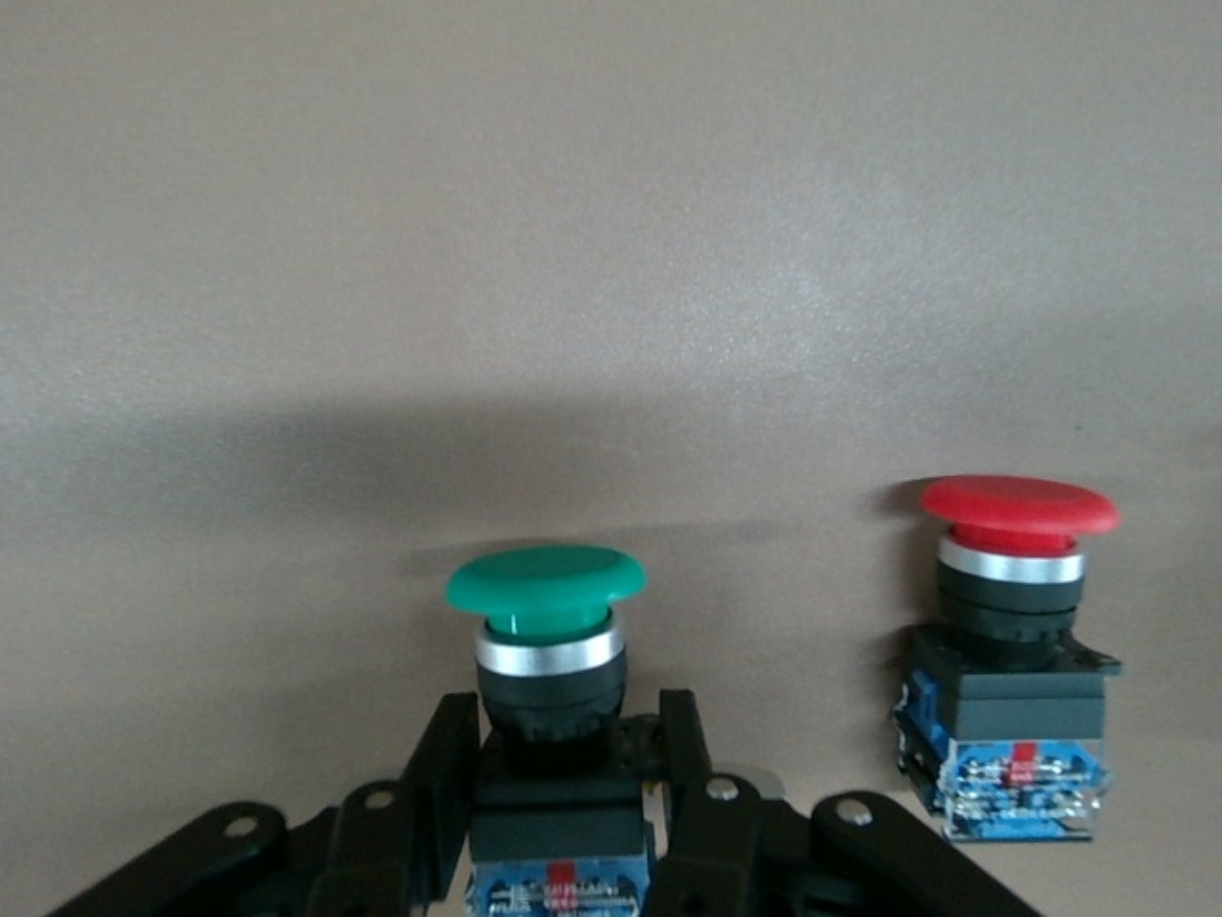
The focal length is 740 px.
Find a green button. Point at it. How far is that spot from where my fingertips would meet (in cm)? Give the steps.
Where the fingertips would meet: pixel (566, 730), depth ~ 16.4 cm
Green button: pixel (548, 593), depth ~ 13.6 cm
Forward = object depth - fingertip depth = 13.6 - 16.4 = -2.8 cm
Right of the fingertips ~ -0.1 cm
Down from the fingertips ~ -3.6 cm
Distance = sqrt(forward**2 + right**2 + down**2) = sqrt((-2.8)**2 + (-0.1)**2 + (-3.6)**2) = 4.6 cm
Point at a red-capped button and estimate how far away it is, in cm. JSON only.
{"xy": [1014, 631], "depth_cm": 15.7}
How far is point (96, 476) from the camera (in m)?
0.174
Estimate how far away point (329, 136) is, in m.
0.167
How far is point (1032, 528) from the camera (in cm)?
15.2
